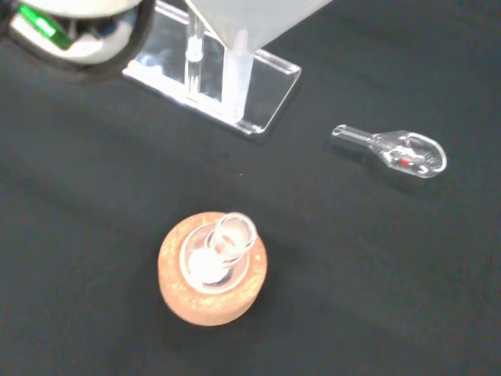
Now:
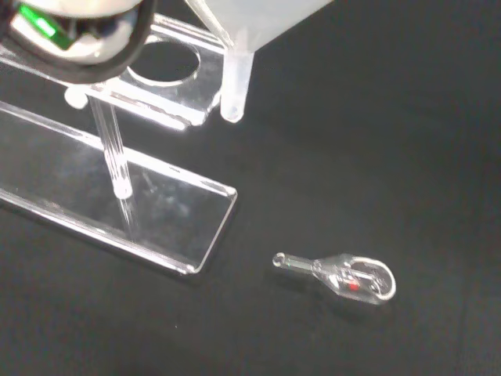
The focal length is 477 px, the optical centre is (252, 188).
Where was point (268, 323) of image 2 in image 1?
[326, 183]
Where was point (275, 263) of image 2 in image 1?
[334, 133]
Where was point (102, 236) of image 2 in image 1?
[174, 92]
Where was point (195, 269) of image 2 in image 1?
[259, 131]
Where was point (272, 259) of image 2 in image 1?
[331, 132]
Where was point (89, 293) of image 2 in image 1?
[164, 138]
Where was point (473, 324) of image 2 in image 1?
out of view
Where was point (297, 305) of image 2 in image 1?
[352, 172]
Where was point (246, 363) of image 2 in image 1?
[305, 211]
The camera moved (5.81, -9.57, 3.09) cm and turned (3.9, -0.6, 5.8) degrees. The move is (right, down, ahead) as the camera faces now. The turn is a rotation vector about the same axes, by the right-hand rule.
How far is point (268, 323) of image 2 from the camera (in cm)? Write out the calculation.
In image 1: (326, 183)
Lens distortion: small
Corrected for the turn = (326, 183) rotated by (-3.9, 0.6, -5.8) degrees = (332, 208)
Shift in y = 208 − 323 = -115 px
Pixels from centre = 208 − 188 = 20 px
Depth = (focal length × move down − pixels from centre × move ahead) ÷ shift = (477 × (-9.57) − 20 × 3.09) ÷ (-115) = (-4564.89 − 61.8) ÷ (-115) = -4626.69 ÷ (-115) = 40.2 cm
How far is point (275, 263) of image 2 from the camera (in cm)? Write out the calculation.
In image 1: (334, 133)
Lens distortion: small
Corrected for the turn = (334, 133) rotated by (-3.9, 0.6, -5.8) degrees = (334, 157)
Shift in y = 157 − 263 = -106 px
Pixels from centre = 157 − 188 = -31 px
Depth = (focal length × move down − pixels from centre × move ahead) ÷ shift = (477 × (-9.57) − (-31) × 3.09) ÷ (-106) = (-4564.89 − (-95.79)) ÷ (-106) = -4469.1 ÷ (-106) = 42.2 cm
